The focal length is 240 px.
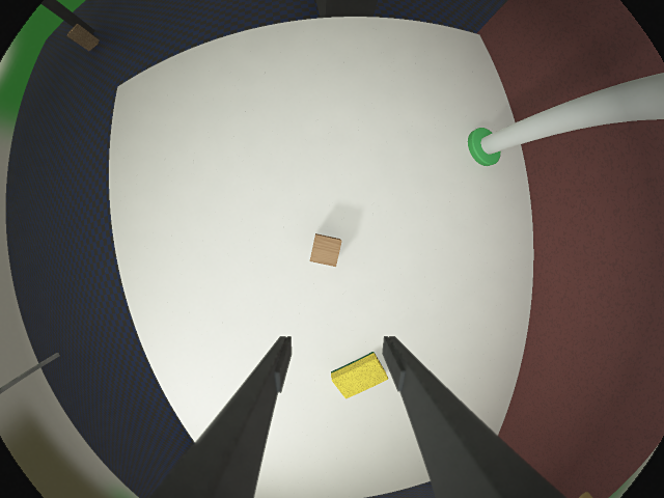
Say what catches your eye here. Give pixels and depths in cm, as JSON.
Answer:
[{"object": "cube", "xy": [326, 250], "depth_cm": 39.7}, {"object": "sponge", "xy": [359, 376], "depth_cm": 44.5}]

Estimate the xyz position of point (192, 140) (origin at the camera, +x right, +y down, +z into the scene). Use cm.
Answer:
(-29.4, -22.8, 40.3)

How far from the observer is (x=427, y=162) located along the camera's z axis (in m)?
0.434

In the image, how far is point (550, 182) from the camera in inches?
14.74

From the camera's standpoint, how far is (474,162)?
1.439ft

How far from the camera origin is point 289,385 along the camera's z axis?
1.556ft

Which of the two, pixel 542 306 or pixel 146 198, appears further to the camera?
pixel 542 306

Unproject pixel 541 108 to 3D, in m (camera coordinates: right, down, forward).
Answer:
(0.489, -0.329, 0.328)

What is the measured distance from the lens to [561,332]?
0.366 metres

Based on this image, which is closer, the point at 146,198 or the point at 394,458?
the point at 146,198

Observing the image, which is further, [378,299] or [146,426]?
[146,426]

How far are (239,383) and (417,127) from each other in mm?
696

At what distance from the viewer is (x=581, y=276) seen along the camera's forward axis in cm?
31.2

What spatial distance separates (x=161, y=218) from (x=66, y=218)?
6.289 feet

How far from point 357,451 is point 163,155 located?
36.46 inches

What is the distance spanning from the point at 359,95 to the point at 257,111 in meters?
0.208

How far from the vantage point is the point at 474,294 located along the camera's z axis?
0.473m

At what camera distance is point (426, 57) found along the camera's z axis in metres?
0.404
